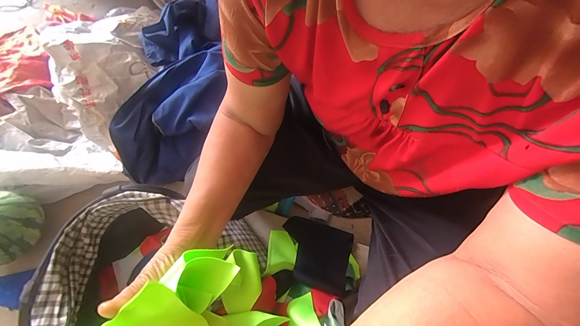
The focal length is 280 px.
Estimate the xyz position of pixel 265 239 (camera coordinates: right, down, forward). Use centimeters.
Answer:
(-6.1, 19.0, 68.5)

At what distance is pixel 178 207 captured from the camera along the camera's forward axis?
22.38 inches

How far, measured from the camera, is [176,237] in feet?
1.058

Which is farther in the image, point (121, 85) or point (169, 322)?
point (121, 85)

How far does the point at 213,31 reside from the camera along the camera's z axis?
0.774 metres

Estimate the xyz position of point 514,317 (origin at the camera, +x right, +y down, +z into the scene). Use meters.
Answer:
(0.143, 0.099, 0.175)

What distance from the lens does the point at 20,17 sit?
113.6 centimetres

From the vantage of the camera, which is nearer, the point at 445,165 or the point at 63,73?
the point at 445,165

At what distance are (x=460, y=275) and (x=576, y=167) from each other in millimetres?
103

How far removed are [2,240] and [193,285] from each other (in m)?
0.609

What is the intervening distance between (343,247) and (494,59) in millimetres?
571

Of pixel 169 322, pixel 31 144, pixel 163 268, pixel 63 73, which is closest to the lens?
pixel 169 322

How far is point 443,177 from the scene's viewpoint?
255 millimetres

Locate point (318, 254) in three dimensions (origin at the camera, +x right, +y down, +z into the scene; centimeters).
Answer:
(6.8, 21.9, 65.9)

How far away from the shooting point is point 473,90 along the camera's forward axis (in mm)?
184

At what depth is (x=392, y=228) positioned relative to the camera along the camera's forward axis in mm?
333

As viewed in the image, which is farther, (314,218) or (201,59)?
(314,218)

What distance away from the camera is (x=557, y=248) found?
0.528 feet

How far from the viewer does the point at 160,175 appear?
0.698 m

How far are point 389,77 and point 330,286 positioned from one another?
1.637 ft

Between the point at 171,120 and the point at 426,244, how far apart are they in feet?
1.914

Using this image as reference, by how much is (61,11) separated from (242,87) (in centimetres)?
132.4

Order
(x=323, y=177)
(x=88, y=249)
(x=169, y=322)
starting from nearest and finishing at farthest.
(x=169, y=322) < (x=323, y=177) < (x=88, y=249)
